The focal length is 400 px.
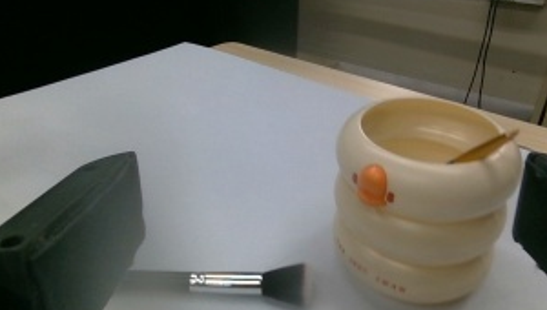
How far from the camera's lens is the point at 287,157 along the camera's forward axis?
0.380 metres

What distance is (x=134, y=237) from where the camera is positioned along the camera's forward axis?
85mm

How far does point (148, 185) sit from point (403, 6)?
1403 millimetres

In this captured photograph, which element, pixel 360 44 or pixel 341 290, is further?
pixel 360 44

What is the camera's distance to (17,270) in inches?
2.17

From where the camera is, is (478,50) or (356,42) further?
(356,42)

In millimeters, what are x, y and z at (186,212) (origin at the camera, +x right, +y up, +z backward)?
(-68, -45, -320)

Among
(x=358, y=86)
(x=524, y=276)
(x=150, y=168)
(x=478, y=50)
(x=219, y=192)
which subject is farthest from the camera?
(x=478, y=50)

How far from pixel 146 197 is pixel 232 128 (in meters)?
0.129

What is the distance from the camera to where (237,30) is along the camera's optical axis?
1215 mm

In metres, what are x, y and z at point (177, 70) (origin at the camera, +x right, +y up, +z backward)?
(-0.141, 0.126, -0.588)

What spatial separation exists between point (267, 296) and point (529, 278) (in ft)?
0.553

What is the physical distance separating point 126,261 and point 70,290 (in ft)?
0.060

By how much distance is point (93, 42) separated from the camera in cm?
87.2

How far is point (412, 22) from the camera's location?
4.839 ft

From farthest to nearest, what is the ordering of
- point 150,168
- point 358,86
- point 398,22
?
point 398,22 → point 358,86 → point 150,168

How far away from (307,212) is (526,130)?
299 millimetres

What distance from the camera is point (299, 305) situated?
242 millimetres

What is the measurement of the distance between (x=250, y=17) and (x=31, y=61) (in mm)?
655

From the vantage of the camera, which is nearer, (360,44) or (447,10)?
(447,10)

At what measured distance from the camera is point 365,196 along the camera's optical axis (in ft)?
0.670

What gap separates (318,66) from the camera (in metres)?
0.637

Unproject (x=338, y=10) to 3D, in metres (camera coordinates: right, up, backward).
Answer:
(0.280, 0.625, -1.668)
